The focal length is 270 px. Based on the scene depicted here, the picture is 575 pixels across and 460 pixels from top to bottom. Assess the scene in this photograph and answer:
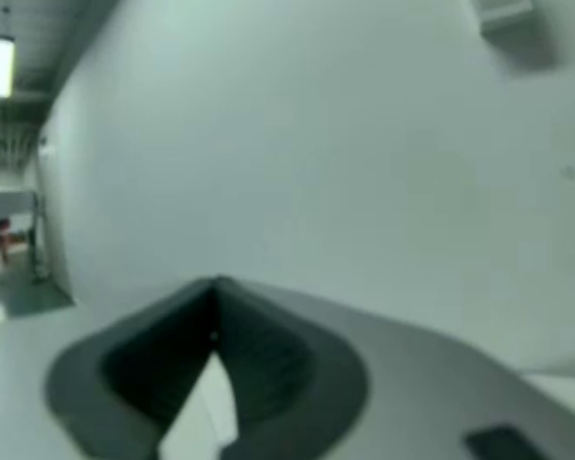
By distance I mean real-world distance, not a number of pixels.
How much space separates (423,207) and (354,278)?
0.182 m

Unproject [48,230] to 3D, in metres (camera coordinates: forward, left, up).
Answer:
(2.416, 2.782, -0.197)

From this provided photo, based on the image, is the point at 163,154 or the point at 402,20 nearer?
the point at 402,20

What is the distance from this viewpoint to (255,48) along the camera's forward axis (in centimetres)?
51.9

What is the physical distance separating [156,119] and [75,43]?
64.97 inches

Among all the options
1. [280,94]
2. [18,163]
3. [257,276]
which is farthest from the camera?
[18,163]

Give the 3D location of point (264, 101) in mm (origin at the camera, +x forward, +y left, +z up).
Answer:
(546, 42, 282)

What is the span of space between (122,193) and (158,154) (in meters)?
0.374

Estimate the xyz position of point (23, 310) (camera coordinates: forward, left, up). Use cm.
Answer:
(186.0, 243.4, -100.2)

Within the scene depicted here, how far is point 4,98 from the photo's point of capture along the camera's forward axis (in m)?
1.656

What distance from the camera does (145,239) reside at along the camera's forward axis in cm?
97.5

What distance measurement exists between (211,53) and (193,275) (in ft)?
2.219

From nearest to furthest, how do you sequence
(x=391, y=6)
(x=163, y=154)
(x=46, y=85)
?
(x=391, y=6) → (x=163, y=154) → (x=46, y=85)

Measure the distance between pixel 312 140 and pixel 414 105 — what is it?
0.650 ft

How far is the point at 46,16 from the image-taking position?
1.007 metres

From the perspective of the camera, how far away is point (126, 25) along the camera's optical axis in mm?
807

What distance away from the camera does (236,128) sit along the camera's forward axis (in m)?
0.607

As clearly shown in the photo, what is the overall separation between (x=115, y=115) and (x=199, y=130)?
25.76 inches

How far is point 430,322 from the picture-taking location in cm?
47.3

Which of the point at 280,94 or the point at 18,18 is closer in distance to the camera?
the point at 280,94

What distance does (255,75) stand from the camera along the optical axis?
0.540 m

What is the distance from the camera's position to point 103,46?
3.192 ft

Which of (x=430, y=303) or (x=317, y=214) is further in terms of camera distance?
(x=317, y=214)
